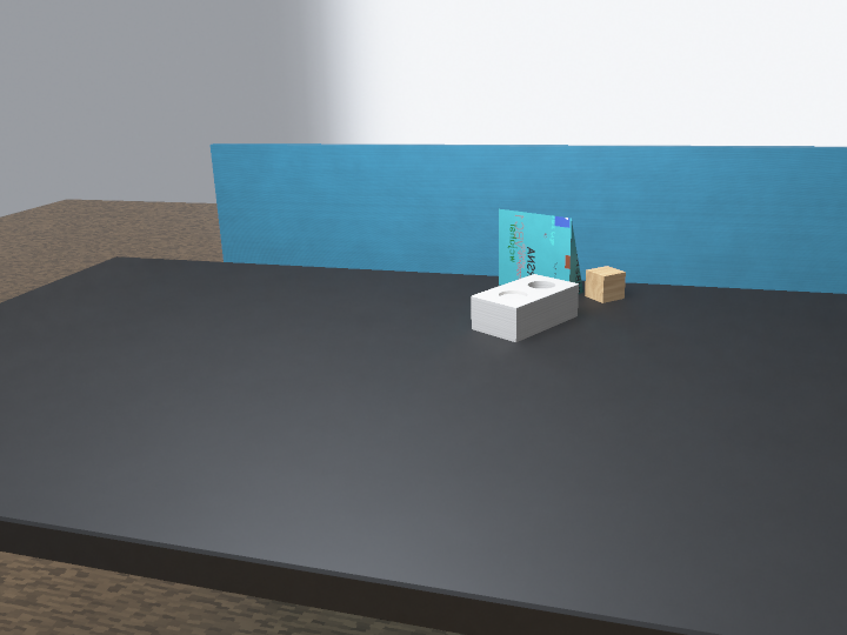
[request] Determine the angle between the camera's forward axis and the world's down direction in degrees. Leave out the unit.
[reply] 71
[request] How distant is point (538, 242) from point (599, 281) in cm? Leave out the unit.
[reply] 8.9
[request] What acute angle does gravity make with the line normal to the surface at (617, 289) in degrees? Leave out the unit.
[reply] 90
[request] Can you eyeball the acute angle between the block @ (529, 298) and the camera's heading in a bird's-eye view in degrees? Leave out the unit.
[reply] 46
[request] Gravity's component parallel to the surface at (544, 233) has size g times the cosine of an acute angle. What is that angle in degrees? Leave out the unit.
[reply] 0
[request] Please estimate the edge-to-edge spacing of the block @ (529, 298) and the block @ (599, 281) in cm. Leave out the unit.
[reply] 5.9
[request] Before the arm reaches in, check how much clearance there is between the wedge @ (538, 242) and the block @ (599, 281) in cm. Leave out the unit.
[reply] 0.9
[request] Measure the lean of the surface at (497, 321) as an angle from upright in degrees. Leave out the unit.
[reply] 0
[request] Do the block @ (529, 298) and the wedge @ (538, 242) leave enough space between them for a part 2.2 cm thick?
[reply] Yes
